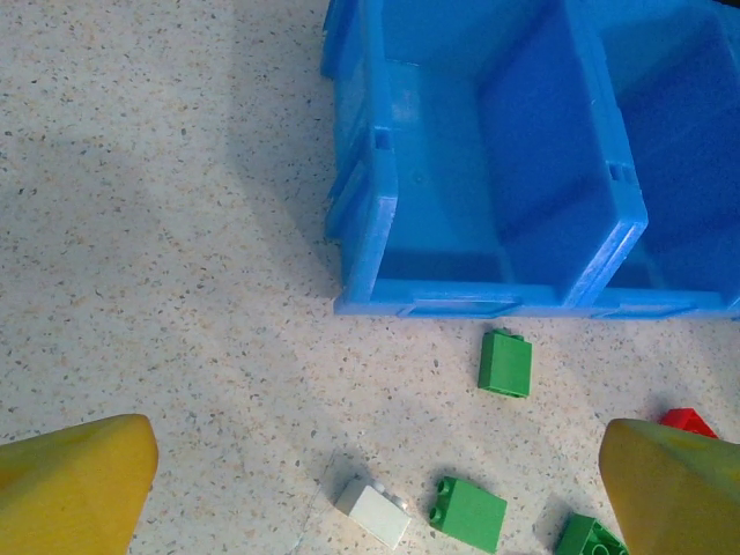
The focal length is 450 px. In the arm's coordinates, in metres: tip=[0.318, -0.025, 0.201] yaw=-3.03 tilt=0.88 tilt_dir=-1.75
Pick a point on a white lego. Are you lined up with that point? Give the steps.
White lego: at (372, 515)
Going straight down, the gripper lands at: (270, 441)
Offset right in the image ≈ 0.053 m
Offset up in the image ≈ -0.037 m
Image right, in the arm's axes = (cos(yaw), sin(yaw)) = (cos(-3.03), sin(-3.03)) = (-0.994, -0.111)
Image up, in the arm's axes = (-sin(yaw), cos(yaw)) = (0.111, -0.994)
Move = offset right × image right + offset up × image up = 0.053 × (-0.994, -0.111) + (-0.037) × (0.111, -0.994) = (-0.057, 0.031) m
Target = tip + move = (0.318, -0.025) + (-0.057, 0.031) = (0.261, 0.006) m
Length of the move = √((-0.057)² + 0.031²) = 0.065 m
Lined up (within 0.02 m)? 0.065 ≥ 0.02, so no
